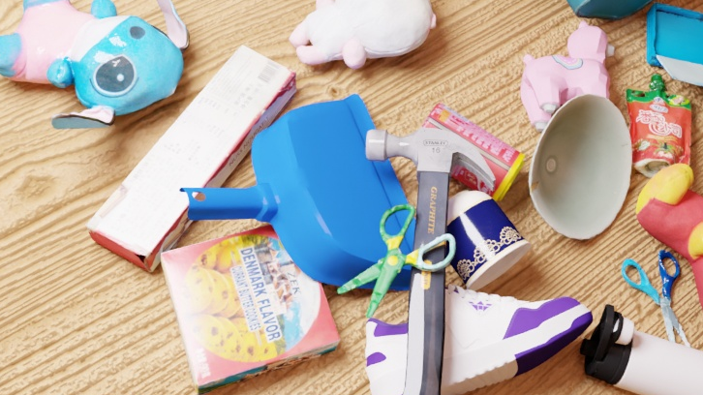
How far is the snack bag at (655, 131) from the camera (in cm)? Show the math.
Opposite edges: (654, 73), (665, 166)
Physical span across the view ~ 12.0 cm
Span in pixels = sqrt((665 - 654)**2 + (166 - 73)**2) = 94 px
Focal length ~ 890 px
Depth = focal length * physical span / span in pixels = 890 * 12.0 / 94 = 113.6 cm
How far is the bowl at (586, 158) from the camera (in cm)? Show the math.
Opposite edges: (580, 95), (580, 239)
Physical span across the view ~ 17.0 cm
Span in pixels = 239 - 95 = 144 px
Depth = focal length * physical span / span in pixels = 890 * 17.0 / 144 = 105.1 cm
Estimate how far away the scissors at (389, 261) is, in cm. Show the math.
Opposite edges: (408, 203), (340, 293)
Physical span across the view ~ 11.0 cm
Span in pixels = sqrt((408 - 340)**2 + (293 - 203)**2) = 113 px
Depth = focal length * physical span / span in pixels = 890 * 11.0 / 113 = 86.6 cm
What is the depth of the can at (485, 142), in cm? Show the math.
Opposite edges: (422, 124), (514, 182)
Physical span across the view ~ 12.5 cm
Span in pixels = sqrt((514 - 422)**2 + (182 - 124)**2) = 109 px
Depth = focal length * physical span / span in pixels = 890 * 12.5 / 109 = 102.1 cm
